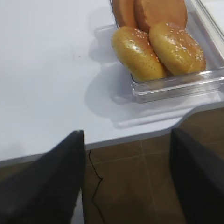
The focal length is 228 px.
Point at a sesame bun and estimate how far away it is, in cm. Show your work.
Location: (159, 46)
Edge pixels: (159, 22), (193, 72)
Size in pixels = √((193 − 159)² + (72 − 22)²) = 60 px
True size ≈ 7.5 cm
Depth = focal length × true size / size in pixels = 228 × 7.5 / 60 = 28.5 cm
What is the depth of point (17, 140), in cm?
29.2
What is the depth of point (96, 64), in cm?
35.8
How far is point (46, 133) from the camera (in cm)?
29.6
